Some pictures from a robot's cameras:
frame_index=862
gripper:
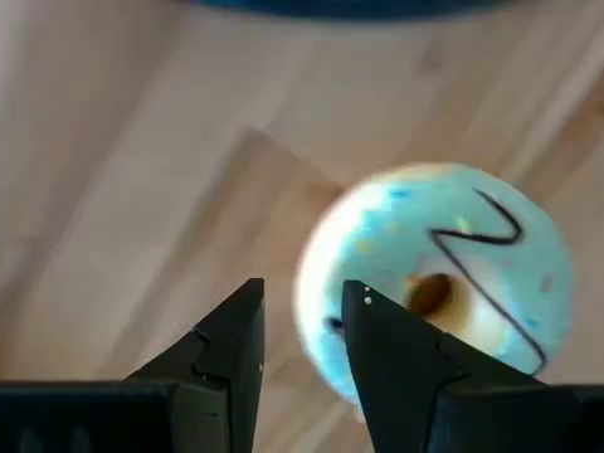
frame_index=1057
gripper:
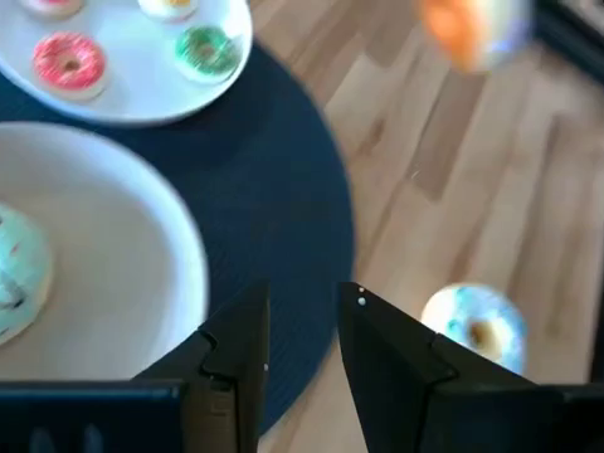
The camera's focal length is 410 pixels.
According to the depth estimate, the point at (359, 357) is 9.0cm from the camera.
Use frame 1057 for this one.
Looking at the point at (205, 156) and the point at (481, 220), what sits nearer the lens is the point at (205, 156).
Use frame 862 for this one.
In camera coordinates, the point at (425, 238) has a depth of 11.5cm.
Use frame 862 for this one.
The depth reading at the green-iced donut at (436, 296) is 12.7cm.
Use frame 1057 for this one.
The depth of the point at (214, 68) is 30.9cm.
